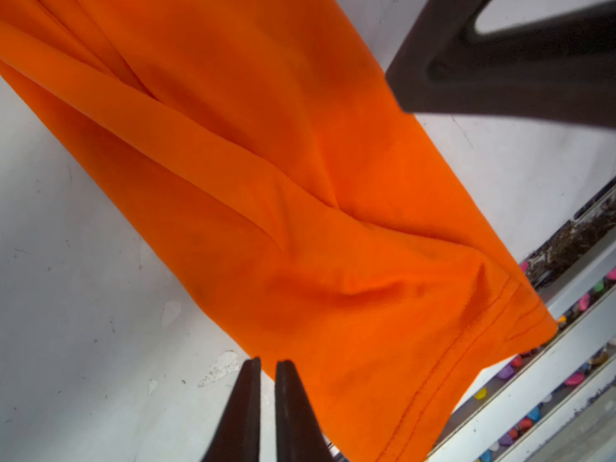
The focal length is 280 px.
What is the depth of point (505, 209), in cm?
17.1
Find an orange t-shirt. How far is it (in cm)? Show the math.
Position in the image: (208, 88)
Edges: (140, 233), (355, 32)
Apparent size = √((355 − 140)² + (233 − 32)²) = 294 px
True size ≈ 16.8 cm
Distance = focal length × true size / apparent size = 280 × 16.8 / 294 = 16.0 cm
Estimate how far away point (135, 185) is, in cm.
16.8
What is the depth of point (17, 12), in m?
0.161
